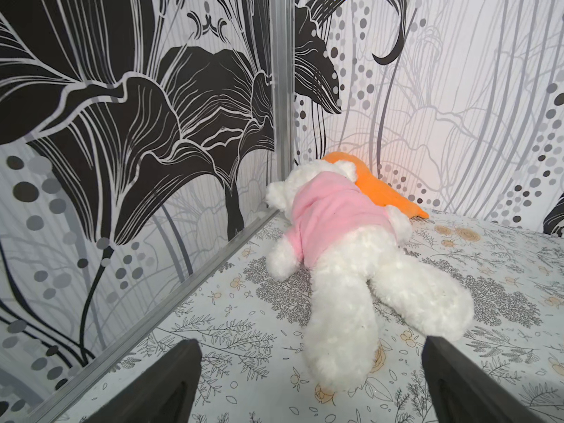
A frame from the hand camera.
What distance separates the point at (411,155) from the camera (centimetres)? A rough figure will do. 44 centimetres.
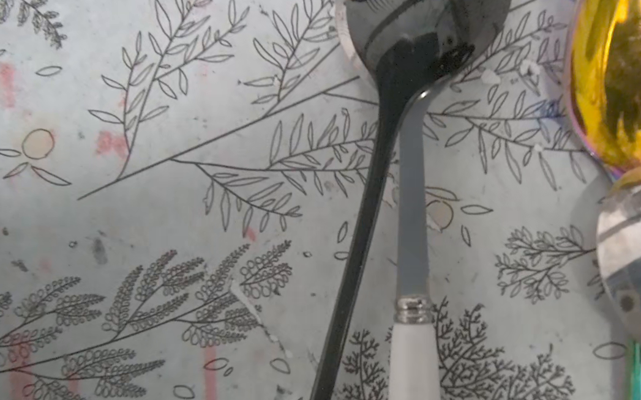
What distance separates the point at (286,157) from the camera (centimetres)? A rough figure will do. 11 centimetres.
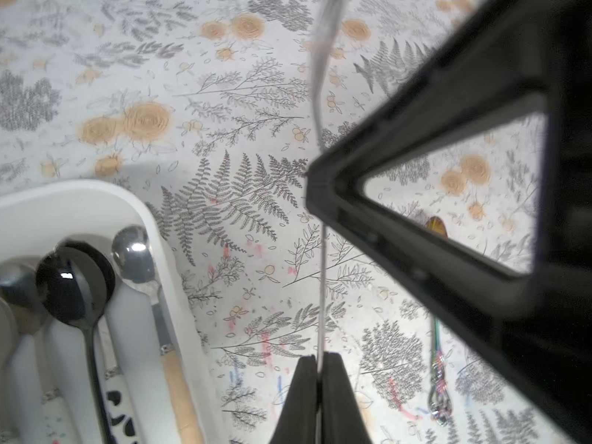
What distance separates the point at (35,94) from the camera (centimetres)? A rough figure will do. 26 centimetres.
